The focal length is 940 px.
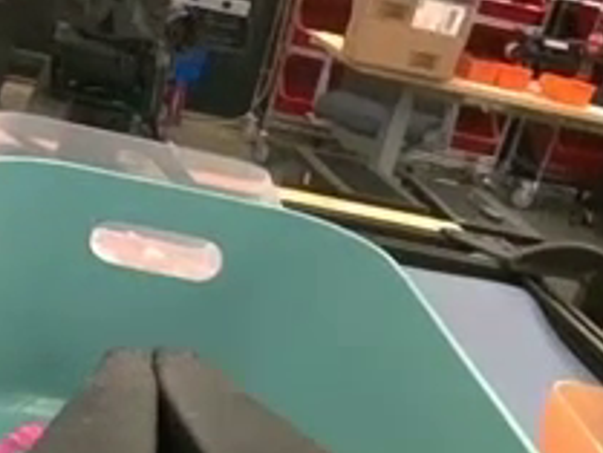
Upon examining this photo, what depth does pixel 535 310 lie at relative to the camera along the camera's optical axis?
77.7cm

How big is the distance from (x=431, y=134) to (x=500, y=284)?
332.6 cm

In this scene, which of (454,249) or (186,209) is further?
(454,249)

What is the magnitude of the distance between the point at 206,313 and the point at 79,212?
2.91 inches

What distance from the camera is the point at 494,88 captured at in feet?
10.437

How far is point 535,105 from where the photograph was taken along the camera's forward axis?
10.307ft

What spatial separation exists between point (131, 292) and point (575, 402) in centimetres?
21.1

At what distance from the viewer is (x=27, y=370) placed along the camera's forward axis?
415mm

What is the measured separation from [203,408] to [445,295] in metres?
0.677

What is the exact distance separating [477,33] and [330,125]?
2.204 ft

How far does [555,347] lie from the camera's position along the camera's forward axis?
2.347 ft

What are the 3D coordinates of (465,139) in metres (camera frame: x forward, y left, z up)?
(4.311, -0.669, 0.373)

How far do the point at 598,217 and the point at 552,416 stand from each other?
4400 millimetres

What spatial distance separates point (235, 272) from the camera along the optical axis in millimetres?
426

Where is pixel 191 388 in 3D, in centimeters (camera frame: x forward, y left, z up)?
(9.3, 1.1, -1.6)

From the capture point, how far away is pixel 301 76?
162.11 inches

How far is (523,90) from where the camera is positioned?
3290 millimetres

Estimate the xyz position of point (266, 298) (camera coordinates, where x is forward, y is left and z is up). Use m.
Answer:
(0.427, 0.017, -0.032)

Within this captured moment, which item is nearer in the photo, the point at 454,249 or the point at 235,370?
the point at 235,370

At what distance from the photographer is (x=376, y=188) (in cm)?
259.0
